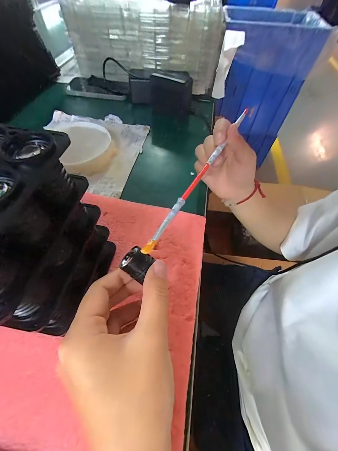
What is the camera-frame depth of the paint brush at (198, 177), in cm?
20.7
